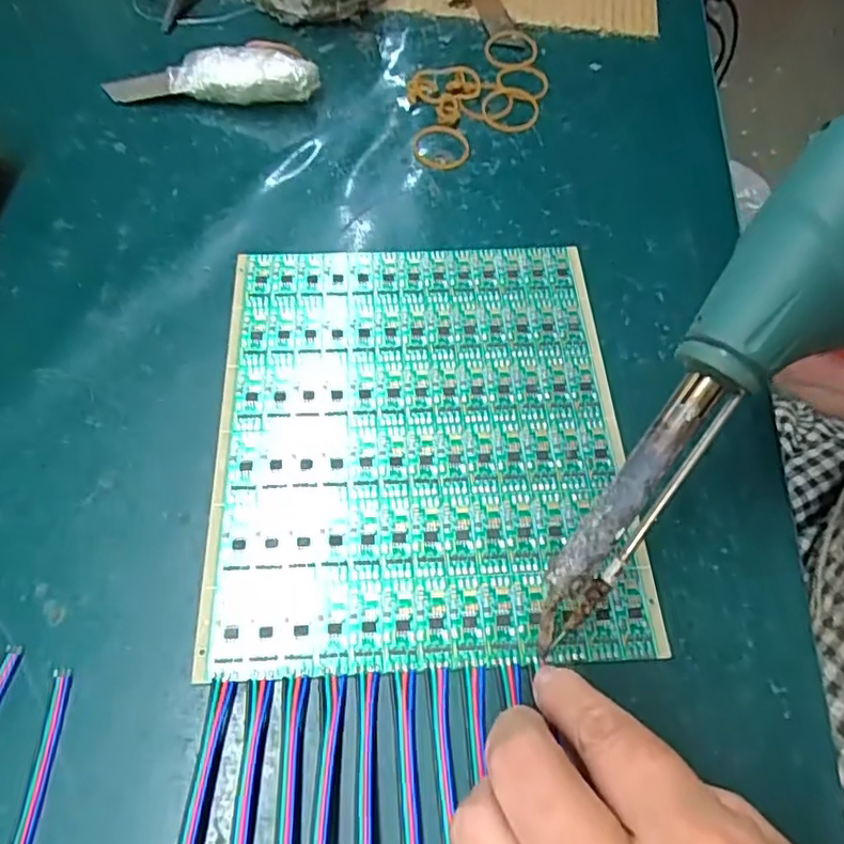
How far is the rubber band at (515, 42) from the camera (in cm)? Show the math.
Opposite edges: (484, 51), (537, 51)
Actual size across the line of sight ≈ 3.3 cm
Size in the image = 537 - 484 = 53 px
Focal length ≈ 650 px
Distance = focal length · actual size / size in the image = 650 · 3.3 / 53 = 40.5 cm
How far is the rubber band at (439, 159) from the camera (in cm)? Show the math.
Opposite edges: (413, 147), (470, 147)
Actual size across the line of sight ≈ 3.2 cm
Size in the image = 470 - 413 = 57 px
Distance = focal length · actual size / size in the image = 650 · 3.2 / 57 = 36.5 cm
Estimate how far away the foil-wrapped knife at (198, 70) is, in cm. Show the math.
Opposite edges: (102, 84), (318, 69)
Actual size across the line of sight ≈ 12.3 cm
Size in the image = √((318 - 102)² + (84 - 69)²) = 217 px
Distance = focal length · actual size / size in the image = 650 · 12.3 / 217 = 36.8 cm
